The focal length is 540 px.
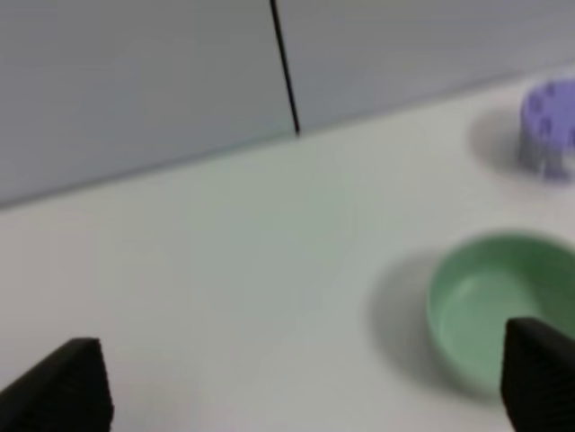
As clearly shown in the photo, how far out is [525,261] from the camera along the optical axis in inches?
14.09

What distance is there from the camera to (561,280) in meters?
0.346

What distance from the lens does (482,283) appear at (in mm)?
372

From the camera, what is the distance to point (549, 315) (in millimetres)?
352
